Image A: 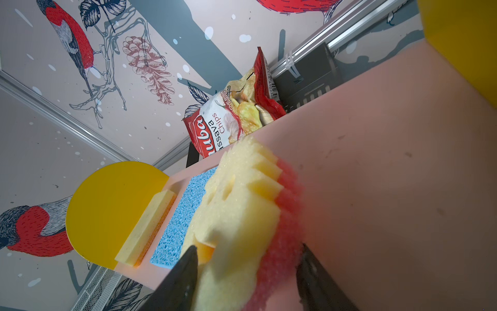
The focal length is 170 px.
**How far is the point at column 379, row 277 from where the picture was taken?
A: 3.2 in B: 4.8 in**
A

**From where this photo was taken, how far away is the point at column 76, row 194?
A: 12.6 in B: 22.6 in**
A

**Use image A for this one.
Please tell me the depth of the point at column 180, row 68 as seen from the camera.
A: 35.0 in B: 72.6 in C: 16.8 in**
C

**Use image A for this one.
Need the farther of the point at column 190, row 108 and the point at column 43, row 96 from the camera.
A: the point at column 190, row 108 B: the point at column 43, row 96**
B

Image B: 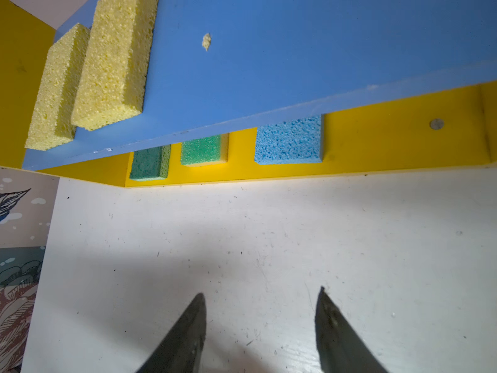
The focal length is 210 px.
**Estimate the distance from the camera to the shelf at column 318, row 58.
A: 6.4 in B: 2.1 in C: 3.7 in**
C

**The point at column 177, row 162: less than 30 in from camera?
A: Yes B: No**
A

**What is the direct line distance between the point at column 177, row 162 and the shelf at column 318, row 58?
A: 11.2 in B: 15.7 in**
A

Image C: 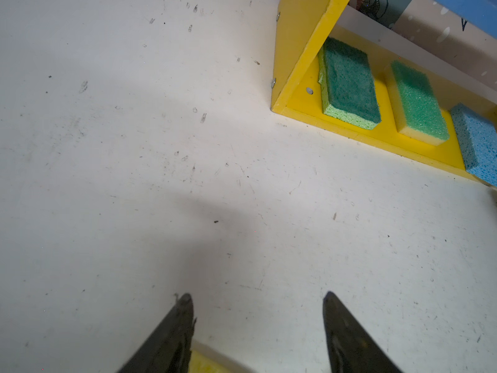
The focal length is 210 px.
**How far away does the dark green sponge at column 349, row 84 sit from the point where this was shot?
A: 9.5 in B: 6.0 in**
A

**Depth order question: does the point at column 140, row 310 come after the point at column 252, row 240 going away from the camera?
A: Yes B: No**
B

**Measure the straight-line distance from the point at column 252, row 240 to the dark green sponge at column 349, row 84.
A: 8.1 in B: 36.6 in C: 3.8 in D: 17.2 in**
A

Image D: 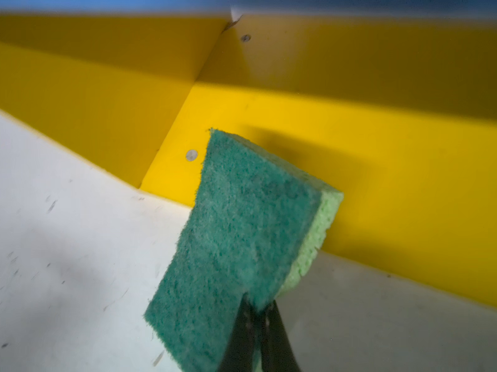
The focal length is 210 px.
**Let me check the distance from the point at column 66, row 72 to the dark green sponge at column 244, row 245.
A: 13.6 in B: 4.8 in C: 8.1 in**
B

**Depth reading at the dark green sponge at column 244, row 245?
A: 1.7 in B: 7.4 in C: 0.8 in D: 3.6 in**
D

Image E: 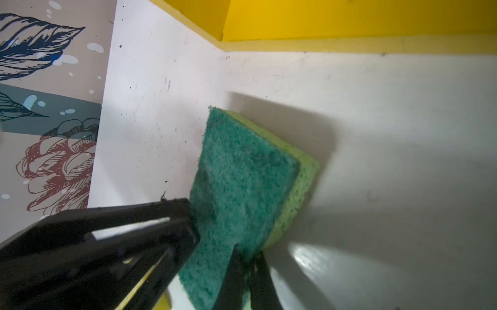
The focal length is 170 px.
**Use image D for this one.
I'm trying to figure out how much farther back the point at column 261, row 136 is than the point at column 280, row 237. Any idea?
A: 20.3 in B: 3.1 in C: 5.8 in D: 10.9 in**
B

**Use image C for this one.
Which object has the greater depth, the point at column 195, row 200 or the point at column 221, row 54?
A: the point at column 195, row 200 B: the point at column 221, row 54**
B

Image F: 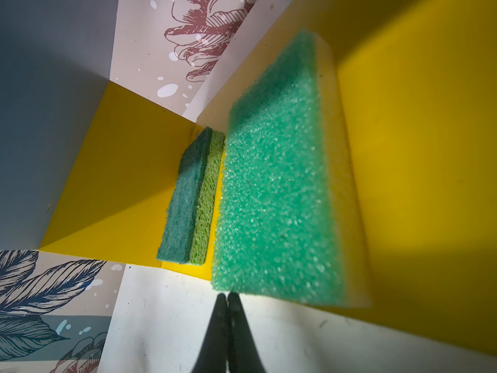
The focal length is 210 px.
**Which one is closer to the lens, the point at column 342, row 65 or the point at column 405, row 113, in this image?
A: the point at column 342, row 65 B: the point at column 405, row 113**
B

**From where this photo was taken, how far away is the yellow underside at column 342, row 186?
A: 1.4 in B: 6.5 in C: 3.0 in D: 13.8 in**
C

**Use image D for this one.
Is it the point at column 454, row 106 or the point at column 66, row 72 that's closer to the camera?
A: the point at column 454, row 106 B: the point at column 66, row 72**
B

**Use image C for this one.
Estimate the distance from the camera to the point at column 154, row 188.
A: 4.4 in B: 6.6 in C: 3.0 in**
B

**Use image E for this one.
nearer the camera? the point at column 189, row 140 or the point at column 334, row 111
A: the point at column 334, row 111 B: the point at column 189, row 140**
A

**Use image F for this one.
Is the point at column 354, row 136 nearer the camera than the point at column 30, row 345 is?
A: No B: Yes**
B

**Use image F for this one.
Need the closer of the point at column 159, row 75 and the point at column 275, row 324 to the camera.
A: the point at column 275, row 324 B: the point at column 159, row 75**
A

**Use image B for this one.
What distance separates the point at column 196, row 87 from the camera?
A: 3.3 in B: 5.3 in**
B

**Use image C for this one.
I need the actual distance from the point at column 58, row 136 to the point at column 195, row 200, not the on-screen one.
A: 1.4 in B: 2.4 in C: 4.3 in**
C

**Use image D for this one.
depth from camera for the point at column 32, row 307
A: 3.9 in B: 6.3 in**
B

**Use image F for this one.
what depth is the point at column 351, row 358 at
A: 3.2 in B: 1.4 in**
A

